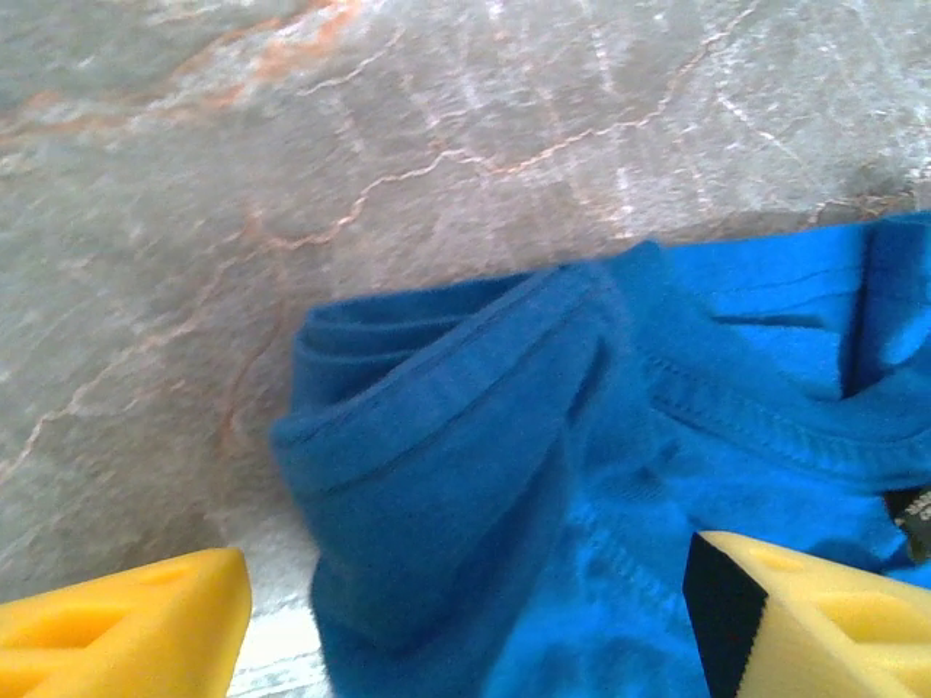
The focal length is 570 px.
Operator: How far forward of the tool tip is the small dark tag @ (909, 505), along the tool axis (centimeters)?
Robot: 4.4 centimeters.
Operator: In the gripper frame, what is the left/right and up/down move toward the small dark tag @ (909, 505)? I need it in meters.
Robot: 0.112 meters to the right, 0.025 meters down.
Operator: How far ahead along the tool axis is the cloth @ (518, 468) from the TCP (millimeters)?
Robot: 10 millimeters.
